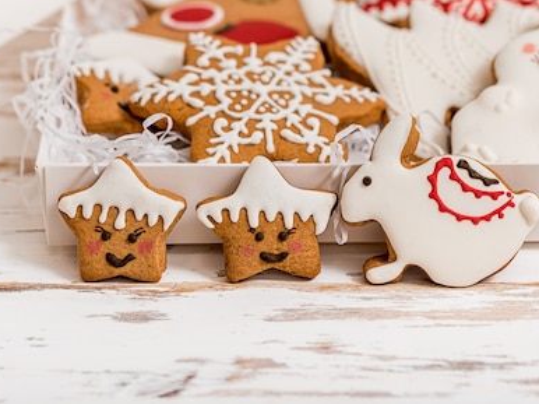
Measured from the camera, the point at <38, 274> is 59cm away.
In camera coordinates, the point at <482, 38> has a depth of 65cm.
Of the pair the point at <133, 3> and the snowflake-shaped cookie at <259, 101>, the one farther out is the point at <133, 3>.
The estimated distance from the snowflake-shaped cookie at <259, 101> to the gingerbread cookie at <226, 9> is 9cm.
In the real scene, the point at <38, 274> and the point at <482, 38> are separated by 18cm, point to point.
The point at <78, 228> and the point at <133, 3> sit about 18cm from each other.
Of the two, the gingerbread cookie at <226, 9> and the point at <78, 228>, the one nearest the camera is the point at <78, 228>.
